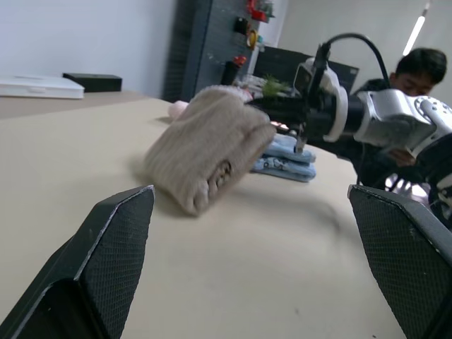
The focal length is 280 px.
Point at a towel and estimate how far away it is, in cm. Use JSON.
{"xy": [208, 145], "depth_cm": 29.8}
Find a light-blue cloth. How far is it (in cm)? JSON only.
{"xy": [286, 155], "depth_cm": 47.2}
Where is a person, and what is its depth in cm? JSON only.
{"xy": [416, 71], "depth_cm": 102.4}
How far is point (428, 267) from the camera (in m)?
0.06
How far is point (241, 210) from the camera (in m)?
0.33
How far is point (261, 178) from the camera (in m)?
0.45
